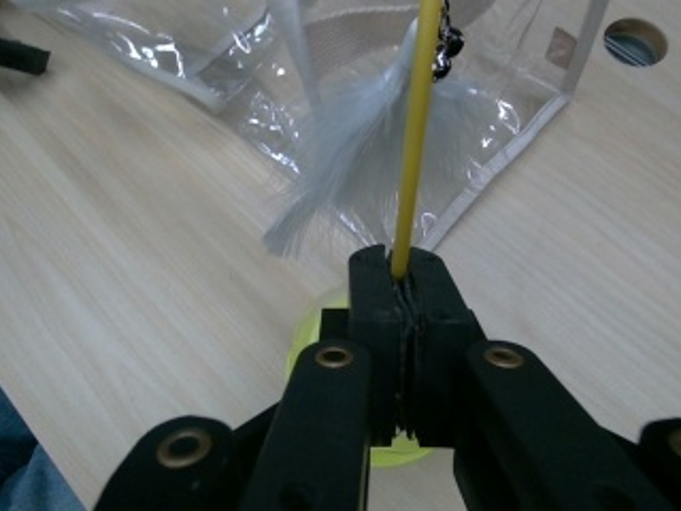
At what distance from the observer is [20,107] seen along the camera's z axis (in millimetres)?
385

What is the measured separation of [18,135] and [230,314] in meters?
0.24

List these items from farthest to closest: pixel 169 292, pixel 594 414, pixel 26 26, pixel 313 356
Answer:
pixel 26 26, pixel 169 292, pixel 594 414, pixel 313 356

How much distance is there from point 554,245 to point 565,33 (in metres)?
0.14

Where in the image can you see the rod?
[416,137]

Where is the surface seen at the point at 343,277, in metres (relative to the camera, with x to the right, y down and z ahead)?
(0.002, 0.015, 0.316)

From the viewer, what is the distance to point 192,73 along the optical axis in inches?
14.93

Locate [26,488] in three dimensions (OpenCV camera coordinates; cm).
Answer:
(-20.8, 15.5, 30.9)

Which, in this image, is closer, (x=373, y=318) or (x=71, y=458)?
(x=373, y=318)

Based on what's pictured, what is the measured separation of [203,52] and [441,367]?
38.7 centimetres

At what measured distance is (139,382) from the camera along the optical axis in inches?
11.97

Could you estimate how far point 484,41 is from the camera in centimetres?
37.3

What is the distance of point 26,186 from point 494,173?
1.157 feet

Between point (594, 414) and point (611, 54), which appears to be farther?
point (611, 54)

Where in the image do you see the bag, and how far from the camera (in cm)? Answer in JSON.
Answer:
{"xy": [220, 54], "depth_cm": 38.4}

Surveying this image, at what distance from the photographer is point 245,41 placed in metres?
0.39

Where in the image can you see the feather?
[347, 150]

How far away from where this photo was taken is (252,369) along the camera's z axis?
0.30 m

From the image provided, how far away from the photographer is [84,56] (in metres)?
0.40

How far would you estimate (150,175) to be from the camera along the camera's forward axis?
1.163 ft
